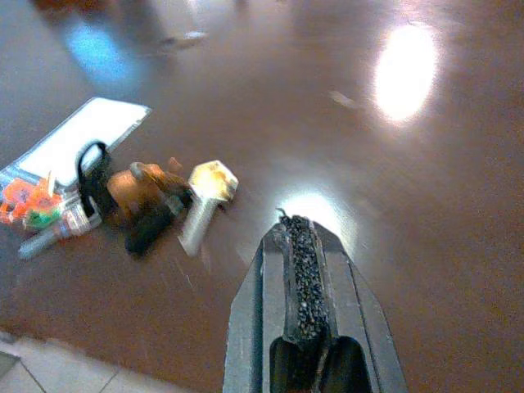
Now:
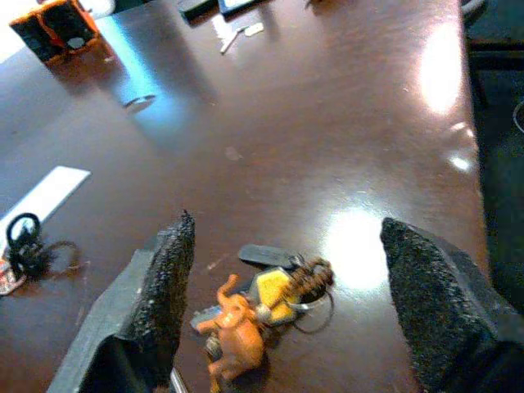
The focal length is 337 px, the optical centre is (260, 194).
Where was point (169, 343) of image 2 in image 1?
on the gripper
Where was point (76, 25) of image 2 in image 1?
out of view
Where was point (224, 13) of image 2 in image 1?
out of view
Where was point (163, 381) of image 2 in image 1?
on the gripper
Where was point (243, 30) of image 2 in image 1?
out of view
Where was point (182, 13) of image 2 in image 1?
out of view
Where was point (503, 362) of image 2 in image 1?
on the gripper
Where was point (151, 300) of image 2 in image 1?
on the gripper
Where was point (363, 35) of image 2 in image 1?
out of view
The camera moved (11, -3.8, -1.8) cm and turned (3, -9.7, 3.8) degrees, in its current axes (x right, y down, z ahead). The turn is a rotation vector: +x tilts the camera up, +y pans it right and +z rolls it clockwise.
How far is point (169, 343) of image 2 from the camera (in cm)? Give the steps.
In image 1: it moves with the camera, so can't triangulate
Depth by eye ≈ 8.0 cm
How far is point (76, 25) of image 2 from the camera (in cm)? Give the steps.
In image 1: out of view, so can't triangulate
Depth by eye ≈ 61.9 cm
